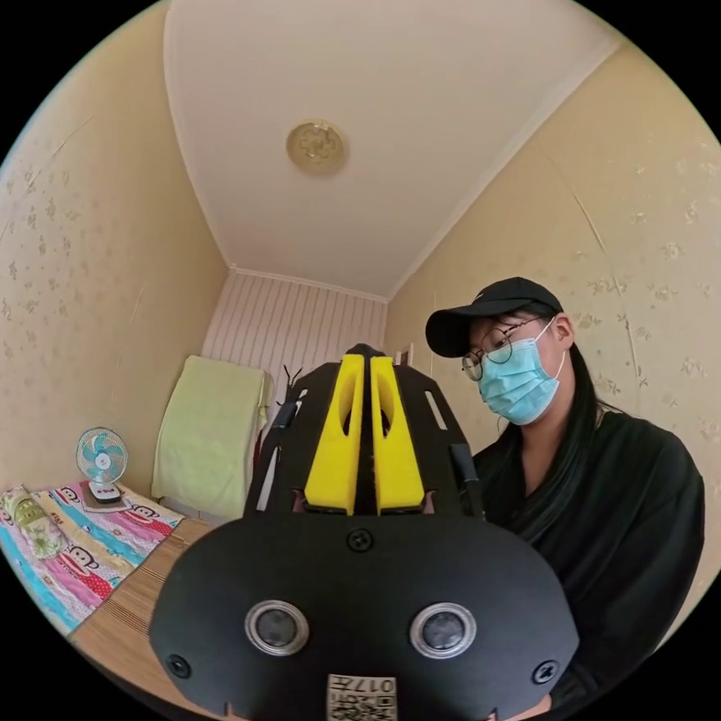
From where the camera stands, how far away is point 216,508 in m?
1.728

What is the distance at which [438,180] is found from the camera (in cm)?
152.8

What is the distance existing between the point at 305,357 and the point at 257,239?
155.3 centimetres

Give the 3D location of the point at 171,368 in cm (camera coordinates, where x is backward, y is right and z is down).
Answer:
(-193.2, -196.6, 8.5)

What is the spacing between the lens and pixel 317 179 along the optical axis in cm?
163.3

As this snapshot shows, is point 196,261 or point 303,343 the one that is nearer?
point 196,261

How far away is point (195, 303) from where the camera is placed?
223.2 cm

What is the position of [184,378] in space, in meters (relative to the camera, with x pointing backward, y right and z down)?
(-2.095, -1.921, 0.195)

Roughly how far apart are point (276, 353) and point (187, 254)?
153.8cm

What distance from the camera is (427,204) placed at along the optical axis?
178.3cm

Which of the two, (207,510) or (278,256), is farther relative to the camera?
(278,256)

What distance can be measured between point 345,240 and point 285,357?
153.7 centimetres

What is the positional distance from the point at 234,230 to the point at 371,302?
6.832 ft

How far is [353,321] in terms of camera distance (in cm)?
314.3

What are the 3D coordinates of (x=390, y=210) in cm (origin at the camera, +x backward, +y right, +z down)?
(-190.9, 27.5, -142.0)

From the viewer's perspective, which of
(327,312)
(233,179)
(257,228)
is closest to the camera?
(233,179)

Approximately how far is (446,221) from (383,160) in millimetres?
864

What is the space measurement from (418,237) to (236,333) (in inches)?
96.39

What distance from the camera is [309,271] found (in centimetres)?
296.1

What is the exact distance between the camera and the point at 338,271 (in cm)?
290.5

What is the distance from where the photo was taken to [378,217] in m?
2.013

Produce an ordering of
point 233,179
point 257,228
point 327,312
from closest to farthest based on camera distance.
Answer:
point 233,179, point 257,228, point 327,312

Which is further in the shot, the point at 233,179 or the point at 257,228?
the point at 257,228
